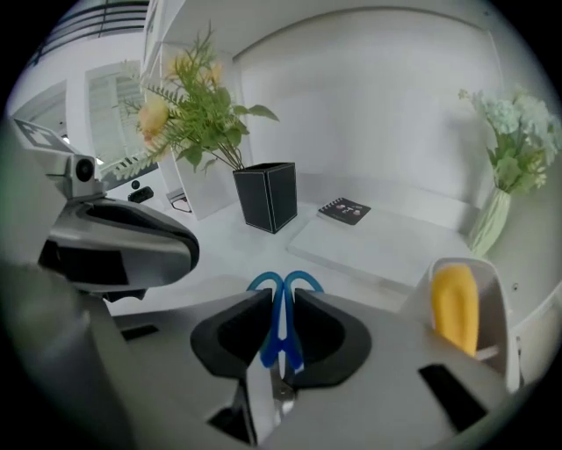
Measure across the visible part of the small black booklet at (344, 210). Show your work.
True size ≈ 8.1 cm
Endpoints: (326, 204), (363, 217)
Apparent size = sqrt((363 - 326)^2 + (217 - 204)^2) = 39 px
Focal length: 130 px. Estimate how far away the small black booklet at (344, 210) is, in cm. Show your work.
Depth = focal length * true size / apparent size = 130 * 8.1 / 39 = 27.0 cm
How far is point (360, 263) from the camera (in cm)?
15.6
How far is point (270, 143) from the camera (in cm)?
37.5
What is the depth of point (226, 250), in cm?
22.7
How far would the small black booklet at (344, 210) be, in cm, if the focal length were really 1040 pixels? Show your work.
Depth = focal length * true size / apparent size = 1040 * 8.1 / 39 = 216.0 cm
